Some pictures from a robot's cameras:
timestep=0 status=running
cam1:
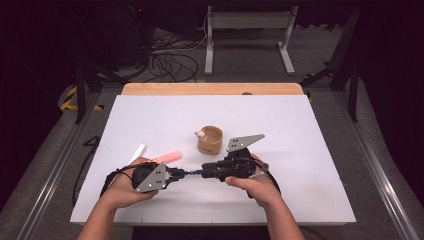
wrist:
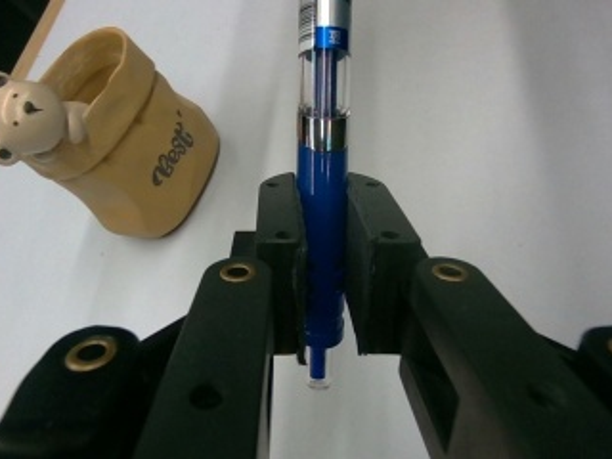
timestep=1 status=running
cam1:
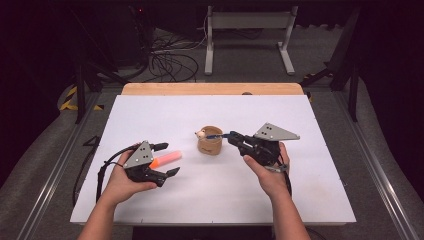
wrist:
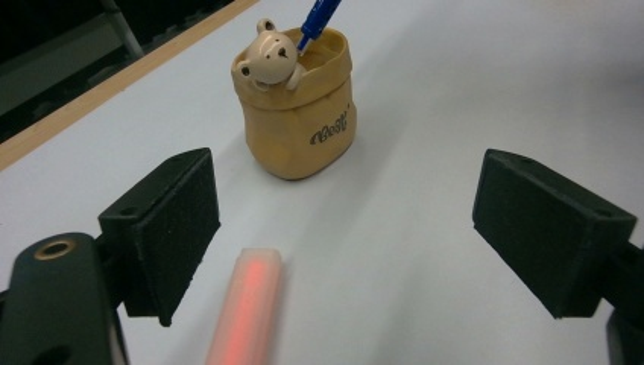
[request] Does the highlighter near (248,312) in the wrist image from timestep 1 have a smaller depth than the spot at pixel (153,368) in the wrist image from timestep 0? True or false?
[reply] False.
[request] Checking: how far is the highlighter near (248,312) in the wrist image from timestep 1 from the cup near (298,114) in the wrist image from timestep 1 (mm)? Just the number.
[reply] 116
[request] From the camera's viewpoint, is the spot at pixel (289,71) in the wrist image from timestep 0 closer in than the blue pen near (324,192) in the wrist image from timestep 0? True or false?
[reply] False.
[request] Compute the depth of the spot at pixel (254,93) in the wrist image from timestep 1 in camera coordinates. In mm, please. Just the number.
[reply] 196
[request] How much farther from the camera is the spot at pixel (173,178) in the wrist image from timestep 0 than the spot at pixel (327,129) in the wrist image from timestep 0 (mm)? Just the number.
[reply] 107
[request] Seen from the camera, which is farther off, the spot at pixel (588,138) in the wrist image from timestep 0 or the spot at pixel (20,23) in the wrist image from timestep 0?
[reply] spot at pixel (20,23) in the wrist image from timestep 0
